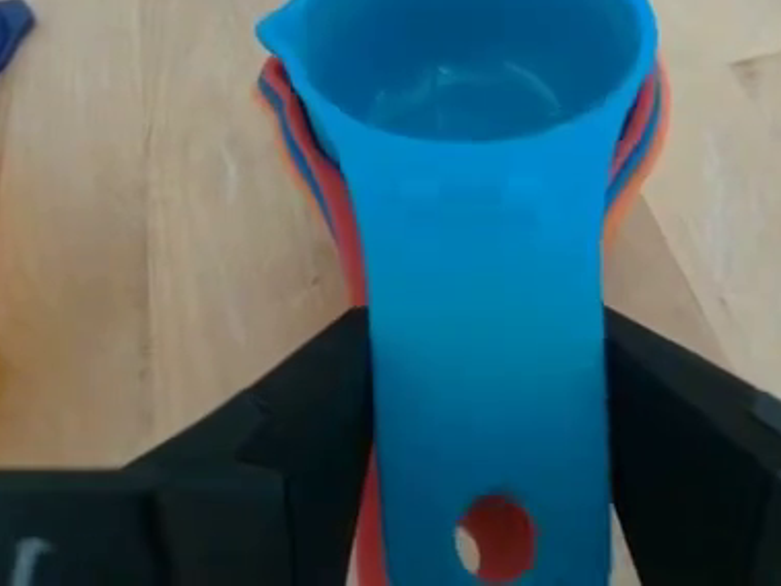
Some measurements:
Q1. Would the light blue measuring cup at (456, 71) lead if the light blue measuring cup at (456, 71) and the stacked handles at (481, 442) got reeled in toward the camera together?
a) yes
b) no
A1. b

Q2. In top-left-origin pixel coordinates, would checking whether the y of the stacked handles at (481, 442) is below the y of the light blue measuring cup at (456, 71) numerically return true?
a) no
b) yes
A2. a

